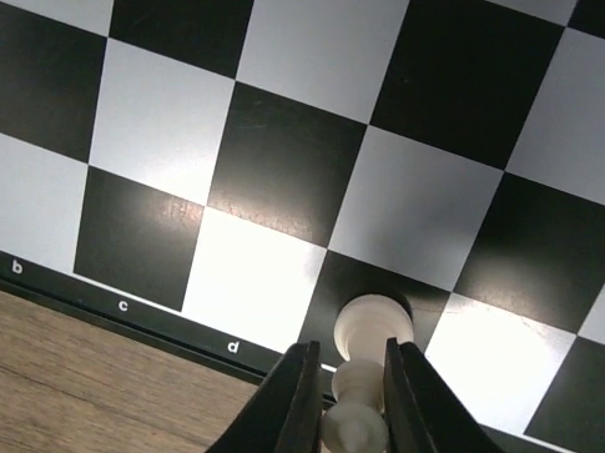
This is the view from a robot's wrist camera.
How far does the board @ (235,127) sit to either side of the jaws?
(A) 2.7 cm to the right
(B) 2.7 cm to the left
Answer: B
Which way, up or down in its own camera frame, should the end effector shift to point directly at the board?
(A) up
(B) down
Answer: A
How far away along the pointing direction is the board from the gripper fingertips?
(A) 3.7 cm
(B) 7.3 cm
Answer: A
